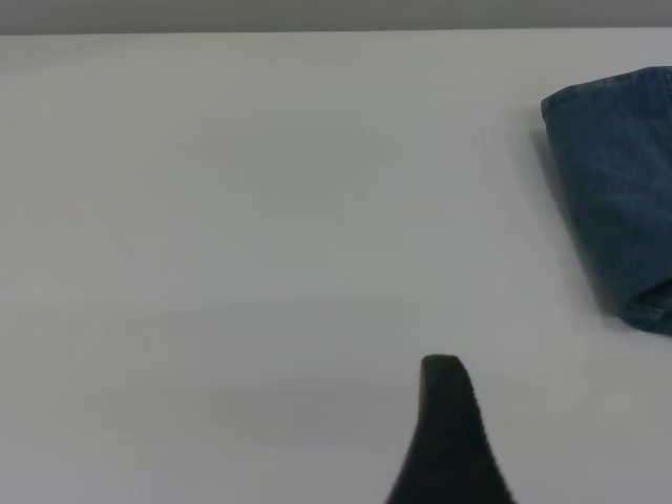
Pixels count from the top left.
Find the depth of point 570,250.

55.7 cm

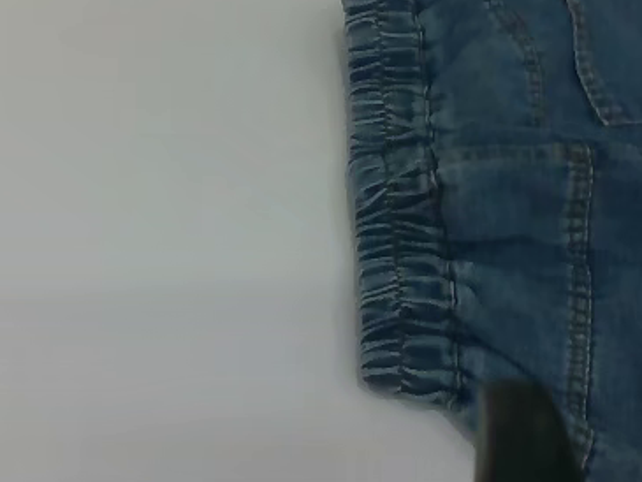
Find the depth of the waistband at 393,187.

51.4 cm

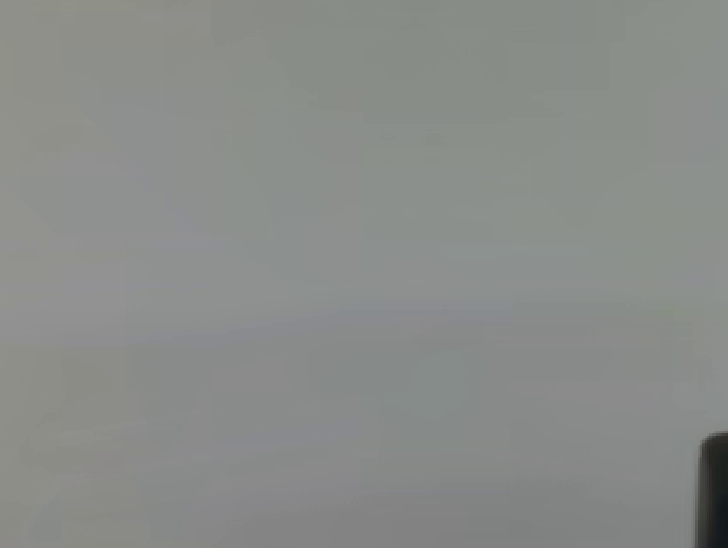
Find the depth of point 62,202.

53.9 cm

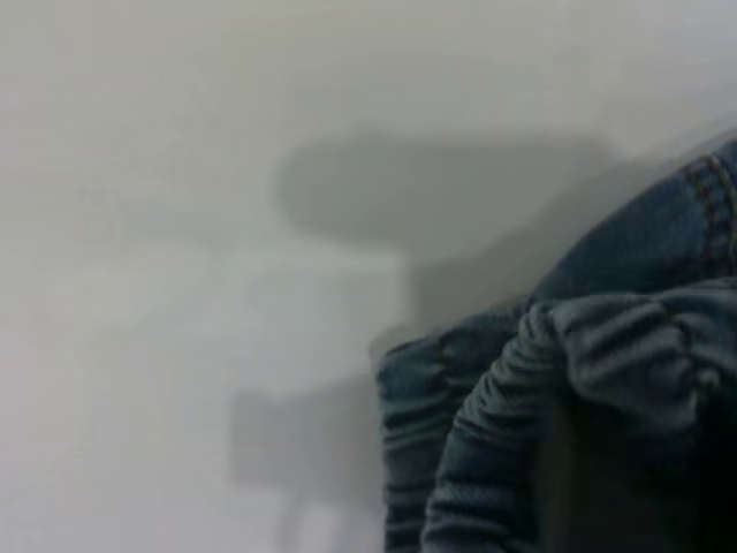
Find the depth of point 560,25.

20.4 cm

